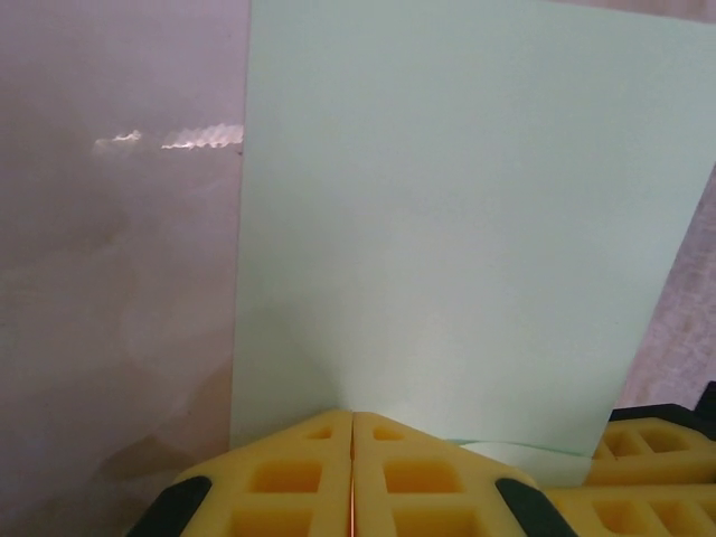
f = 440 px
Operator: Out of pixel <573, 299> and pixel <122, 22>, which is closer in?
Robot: I'd say pixel <122, 22>.
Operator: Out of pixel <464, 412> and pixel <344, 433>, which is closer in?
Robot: I'd say pixel <344, 433>.
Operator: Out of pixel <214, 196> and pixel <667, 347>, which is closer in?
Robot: I'd say pixel <214, 196>.
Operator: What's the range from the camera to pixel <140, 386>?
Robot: Its depth is about 67 millimeters.
